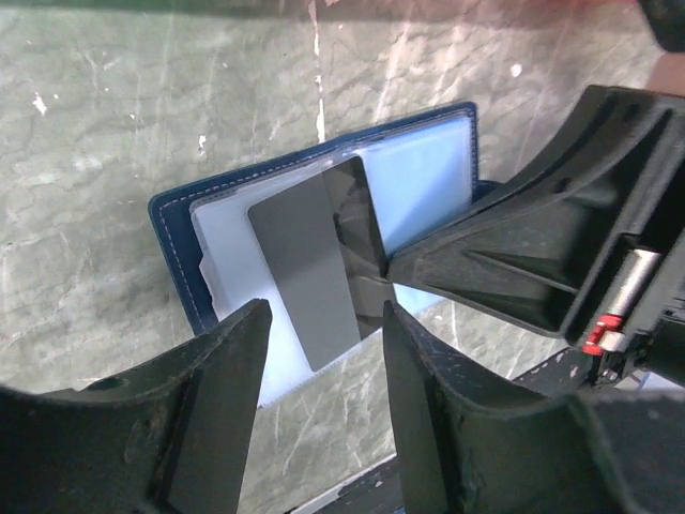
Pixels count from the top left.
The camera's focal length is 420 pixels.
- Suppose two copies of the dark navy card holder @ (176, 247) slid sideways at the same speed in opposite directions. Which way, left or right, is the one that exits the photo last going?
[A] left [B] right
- [B] right
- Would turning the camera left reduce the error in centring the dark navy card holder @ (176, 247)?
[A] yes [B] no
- [A] yes
